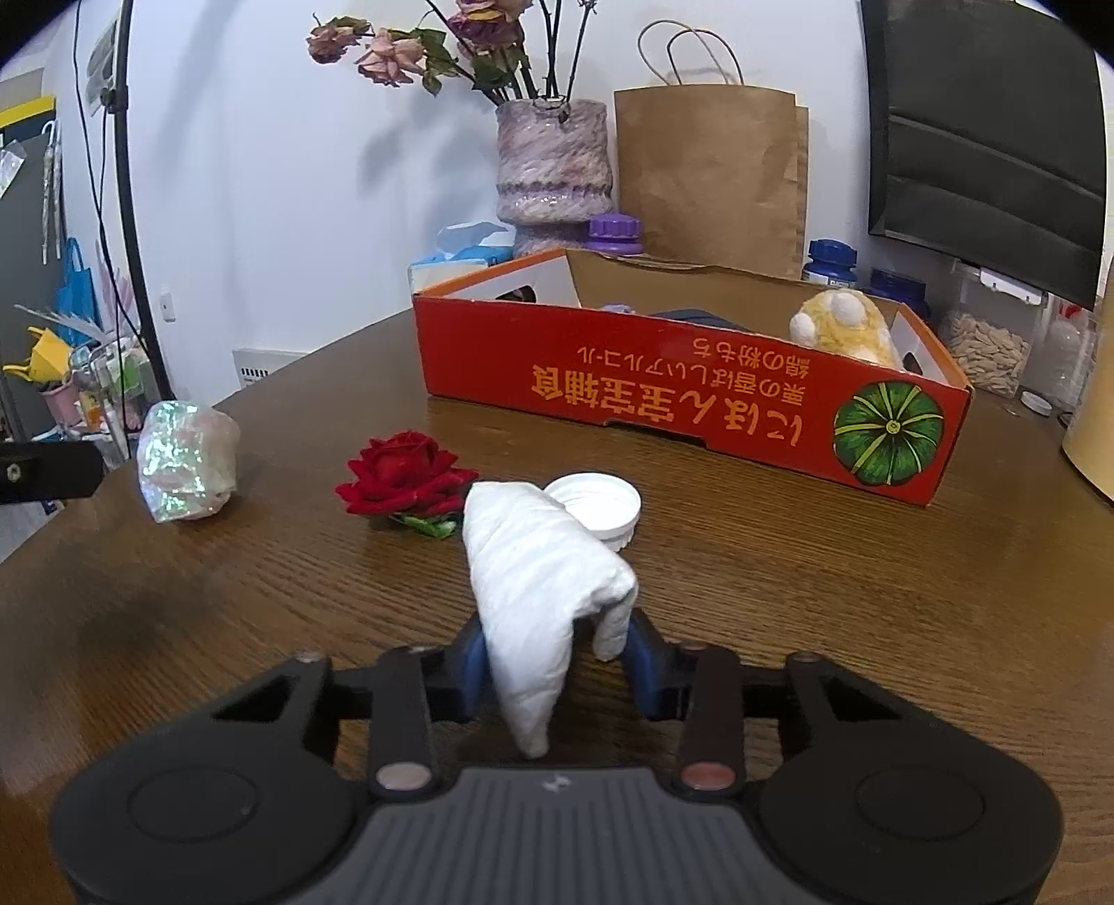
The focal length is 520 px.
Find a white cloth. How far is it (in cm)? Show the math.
Pixel: (543, 573)
Edges: (482, 626), (636, 591)
Apparent size = √((636 - 482)² + (626 - 591)²) = 158 px
Actual size ≈ 3.7 cm
Depth = focal length × actual size / apparent size = 520 × 3.7 / 158 = 12.2 cm
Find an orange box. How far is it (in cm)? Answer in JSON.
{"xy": [516, 334], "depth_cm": 28.2}
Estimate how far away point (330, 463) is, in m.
0.27
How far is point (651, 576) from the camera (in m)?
0.20
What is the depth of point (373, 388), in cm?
36.3
